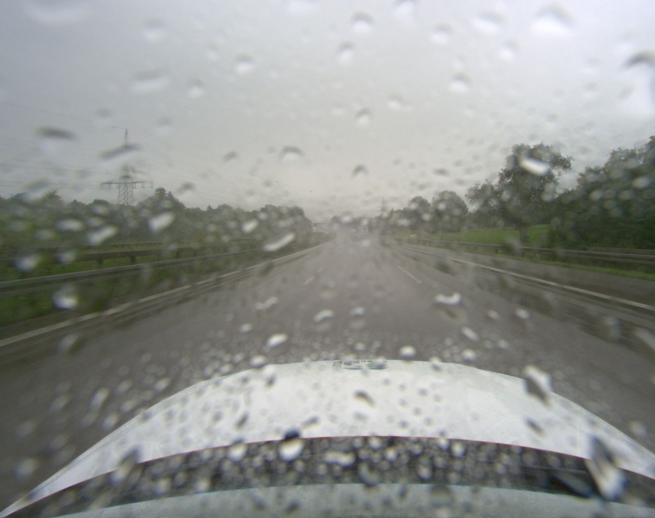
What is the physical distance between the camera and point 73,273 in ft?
27.3

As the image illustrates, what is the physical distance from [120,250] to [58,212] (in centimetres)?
3272

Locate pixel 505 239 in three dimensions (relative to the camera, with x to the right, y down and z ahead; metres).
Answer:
(11.73, -1.27, 20.93)

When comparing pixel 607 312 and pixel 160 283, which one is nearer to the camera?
pixel 607 312

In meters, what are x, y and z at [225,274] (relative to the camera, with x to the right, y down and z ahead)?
(-4.10, 0.56, 14.10)

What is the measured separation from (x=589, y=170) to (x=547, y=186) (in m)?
38.9

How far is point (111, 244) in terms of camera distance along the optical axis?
12.4 metres

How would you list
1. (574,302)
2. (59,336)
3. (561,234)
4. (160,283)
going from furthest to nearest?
(561,234), (160,283), (59,336), (574,302)

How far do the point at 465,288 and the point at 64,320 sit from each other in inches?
376

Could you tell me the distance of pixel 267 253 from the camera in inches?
945

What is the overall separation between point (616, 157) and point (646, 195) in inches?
2967

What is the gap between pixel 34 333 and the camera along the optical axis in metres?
5.99

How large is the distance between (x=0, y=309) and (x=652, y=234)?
66.8 feet

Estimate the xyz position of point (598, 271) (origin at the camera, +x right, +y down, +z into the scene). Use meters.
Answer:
(10.58, 0.46, 12.21)

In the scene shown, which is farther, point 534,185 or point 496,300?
point 534,185

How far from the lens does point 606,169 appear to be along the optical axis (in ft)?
53.6

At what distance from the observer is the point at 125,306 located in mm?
8172

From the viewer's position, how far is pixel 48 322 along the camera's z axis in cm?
706

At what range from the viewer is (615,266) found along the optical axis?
494 inches

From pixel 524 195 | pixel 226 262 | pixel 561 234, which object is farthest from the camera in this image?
pixel 524 195

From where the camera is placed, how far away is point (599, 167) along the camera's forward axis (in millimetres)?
16286

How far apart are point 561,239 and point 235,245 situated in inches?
762

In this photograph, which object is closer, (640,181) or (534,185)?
(640,181)
